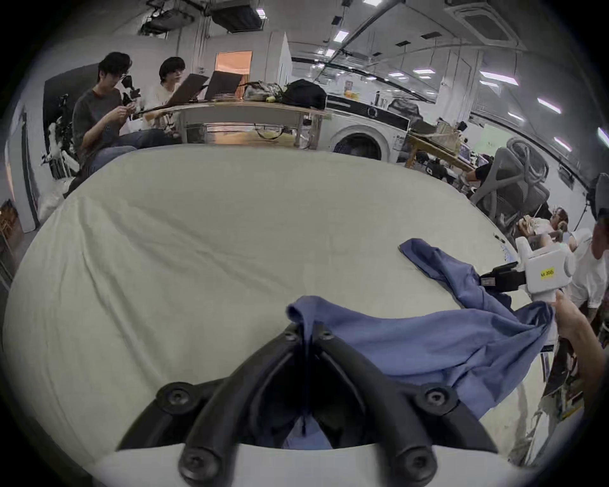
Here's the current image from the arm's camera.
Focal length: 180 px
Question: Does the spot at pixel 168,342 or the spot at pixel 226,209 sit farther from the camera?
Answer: the spot at pixel 226,209

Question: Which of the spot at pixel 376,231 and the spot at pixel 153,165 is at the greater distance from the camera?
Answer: the spot at pixel 153,165

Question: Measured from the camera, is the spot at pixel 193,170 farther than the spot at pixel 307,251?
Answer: yes

